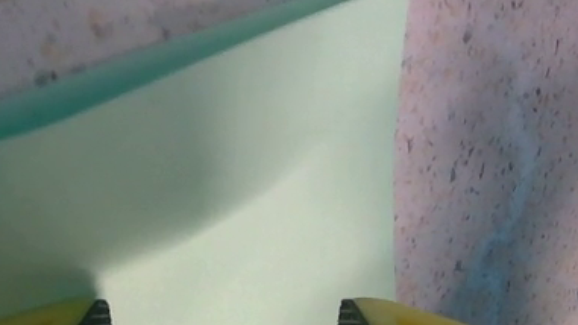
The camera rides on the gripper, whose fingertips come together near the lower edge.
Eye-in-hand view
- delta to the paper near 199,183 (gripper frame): 0.4 centimetres to the left / 1.5 centimetres up / 1.7 centimetres forward
